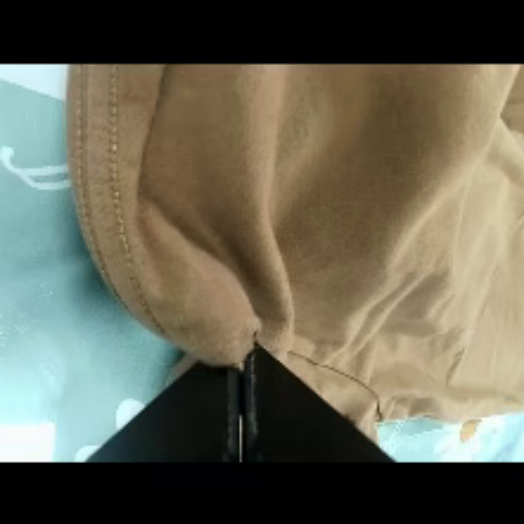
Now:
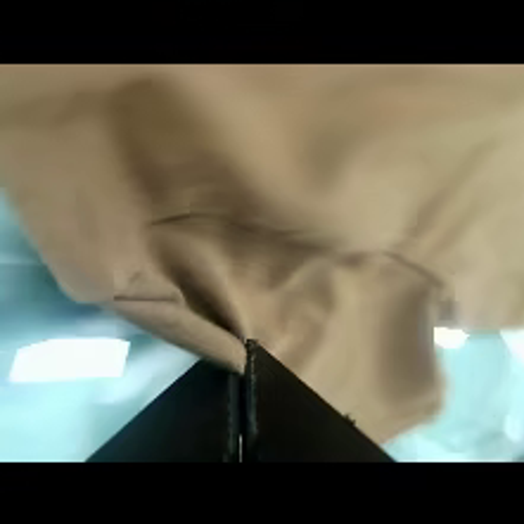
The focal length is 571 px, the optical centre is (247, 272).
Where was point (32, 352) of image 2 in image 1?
out of view
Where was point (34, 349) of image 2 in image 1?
out of view
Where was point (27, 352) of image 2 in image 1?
out of view
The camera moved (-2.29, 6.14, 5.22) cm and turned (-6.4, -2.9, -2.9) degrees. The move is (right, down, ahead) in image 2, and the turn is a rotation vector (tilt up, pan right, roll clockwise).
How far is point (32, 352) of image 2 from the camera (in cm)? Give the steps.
Same point in image 1: out of view, so can't triangulate
Estimated depth ≈ 14.7 cm
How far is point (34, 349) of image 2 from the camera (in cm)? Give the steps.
Same point in image 1: out of view, so can't triangulate
Estimated depth ≈ 14.7 cm
